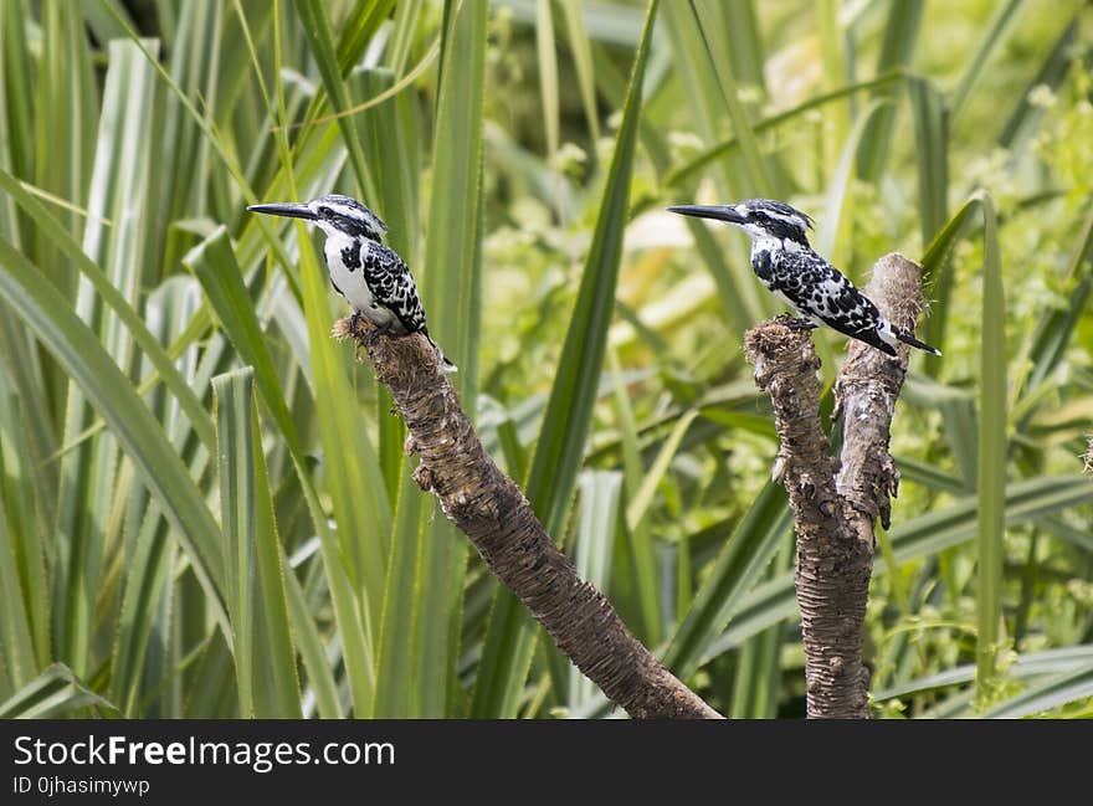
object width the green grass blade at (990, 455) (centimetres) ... 2.3
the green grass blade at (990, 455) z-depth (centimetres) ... 176.8
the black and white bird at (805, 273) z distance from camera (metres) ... 1.616
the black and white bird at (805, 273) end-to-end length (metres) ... 0.249
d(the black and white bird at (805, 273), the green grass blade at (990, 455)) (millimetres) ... 283
